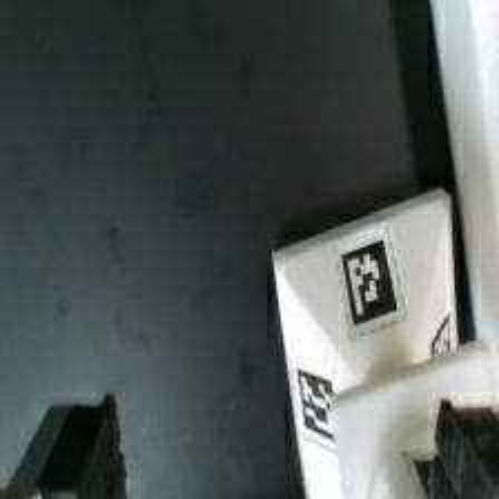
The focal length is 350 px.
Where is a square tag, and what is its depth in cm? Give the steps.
Position in the image: (370, 284)
Opposite edges: (342, 286), (397, 276)
Size in pixels = sqrt((397 - 342)^2 + (286 - 276)^2) = 56 px
Physical size ≈ 2.5 cm
Depth = focal length * physical size / size in pixels = 350 * 2.5 / 56 = 15.6 cm
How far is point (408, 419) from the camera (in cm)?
12.7
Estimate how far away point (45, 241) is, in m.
0.182
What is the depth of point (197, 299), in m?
0.186
